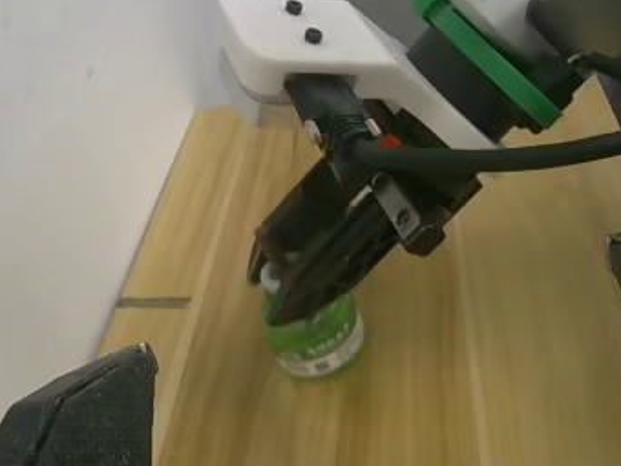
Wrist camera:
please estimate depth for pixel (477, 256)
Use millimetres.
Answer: 373 millimetres.
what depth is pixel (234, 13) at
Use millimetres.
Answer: 236 millimetres.
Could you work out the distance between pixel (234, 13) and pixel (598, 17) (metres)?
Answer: 0.116 metres.
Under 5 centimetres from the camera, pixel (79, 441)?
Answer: No.
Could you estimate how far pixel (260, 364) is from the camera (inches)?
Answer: 13.1 inches.
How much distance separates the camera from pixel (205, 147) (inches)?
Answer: 19.5 inches.
